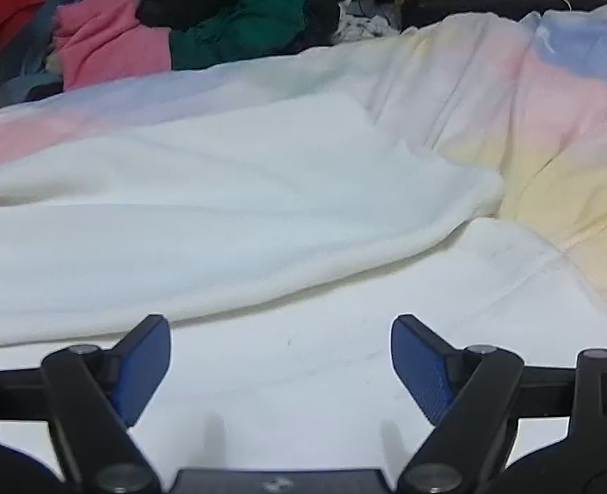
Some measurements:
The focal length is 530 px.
The white trouser legs located at (101, 206) and the surface at (486, 110) are 0.379 m apart.
Relative to the camera, the white trouser legs located at (101, 206) sits at a depth of 0.388 m.
From the camera's viewpoint, the closer of the surface at (566, 16) and the surface at (59, 216) is the surface at (59, 216).
In terms of distance to the camera, between the surface at (516, 39) and the surface at (334, 234) the larger belongs to the surface at (516, 39).
